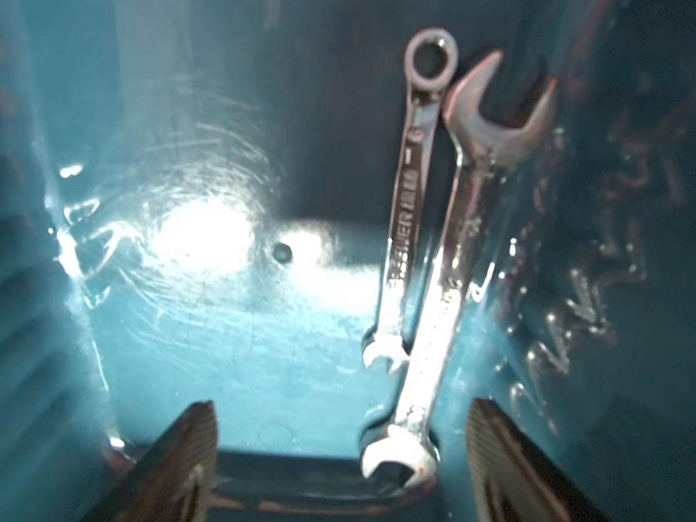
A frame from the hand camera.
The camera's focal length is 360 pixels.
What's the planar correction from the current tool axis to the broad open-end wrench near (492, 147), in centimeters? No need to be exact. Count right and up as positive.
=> [4, 6]
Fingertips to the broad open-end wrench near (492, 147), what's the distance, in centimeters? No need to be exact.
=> 8
